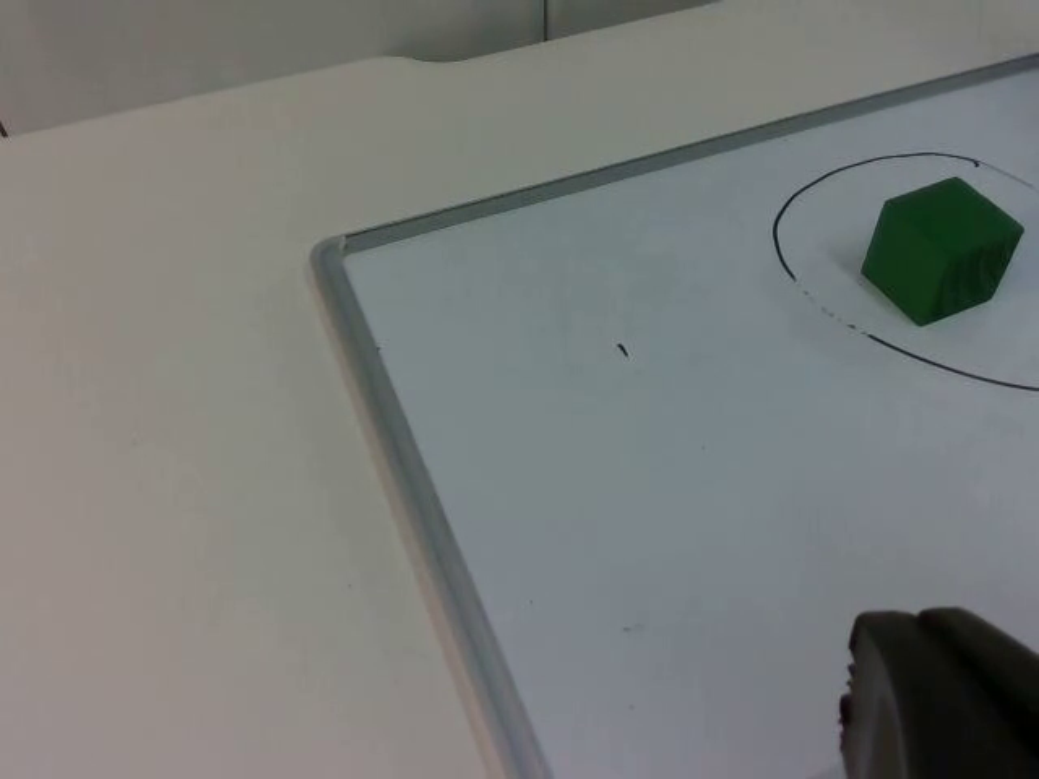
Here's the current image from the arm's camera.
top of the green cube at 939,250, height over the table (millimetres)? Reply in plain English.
Its top is 54 millimetres up.
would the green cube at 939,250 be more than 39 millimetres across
yes
